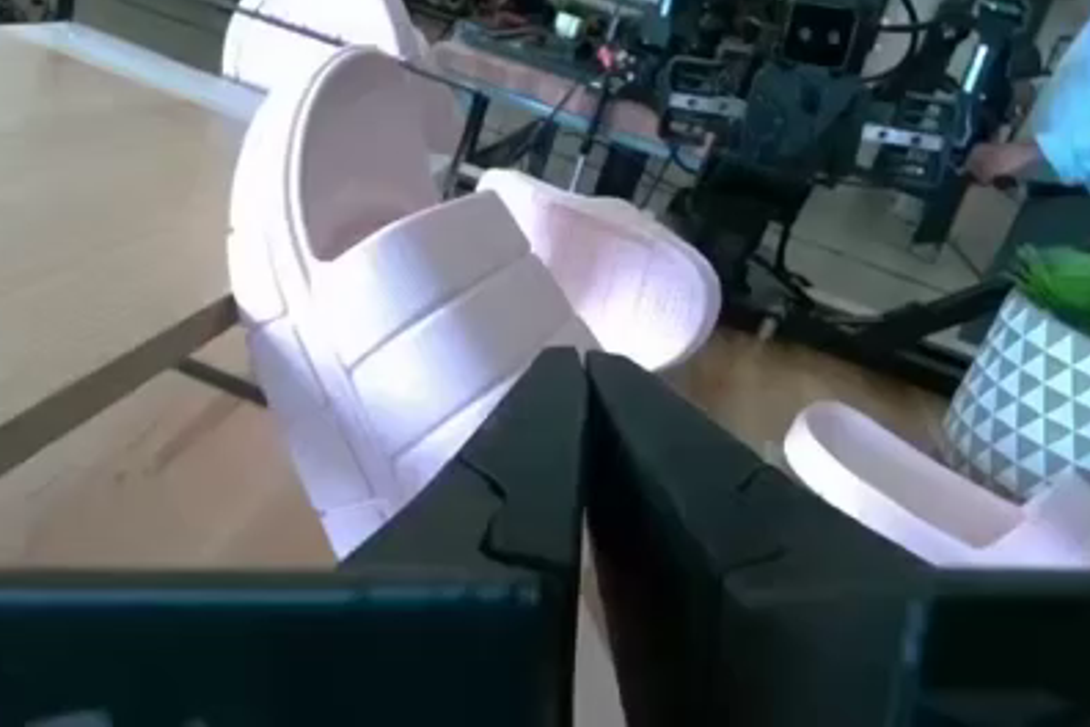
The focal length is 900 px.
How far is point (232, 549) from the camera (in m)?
0.332
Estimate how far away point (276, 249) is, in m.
0.210
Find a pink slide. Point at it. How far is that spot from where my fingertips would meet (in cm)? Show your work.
Where the fingertips would meet: pixel (597, 395), depth ≈ 11.0 cm
Pink slide: pixel (394, 287), depth ≈ 20.7 cm
Ahead = object depth - fingertip depth = 20.7 - 11.0 = 9.7 cm
Right of the fingertips ≈ -3.8 cm
Down from the fingertips ≈ -0.8 cm
Total distance = √(ahead² + right² + down²) = √(9.7² + (-3.8)² + (-0.8)²) = 10.4 cm
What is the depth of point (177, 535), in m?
0.331
